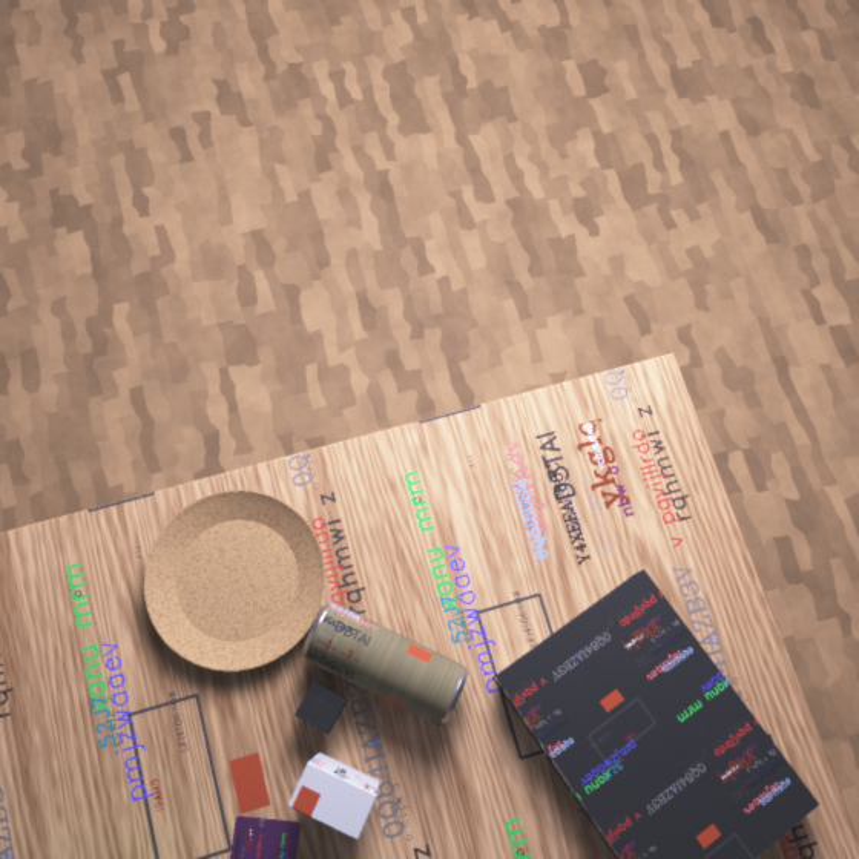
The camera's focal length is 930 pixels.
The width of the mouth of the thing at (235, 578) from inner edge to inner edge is 0.155 metres.
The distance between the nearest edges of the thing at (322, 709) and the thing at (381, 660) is 0.012 metres.
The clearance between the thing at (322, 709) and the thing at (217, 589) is 0.034 metres.
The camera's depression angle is 74 degrees.
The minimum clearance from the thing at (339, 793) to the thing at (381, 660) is 0.062 metres.
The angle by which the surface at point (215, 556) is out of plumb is 90 degrees.
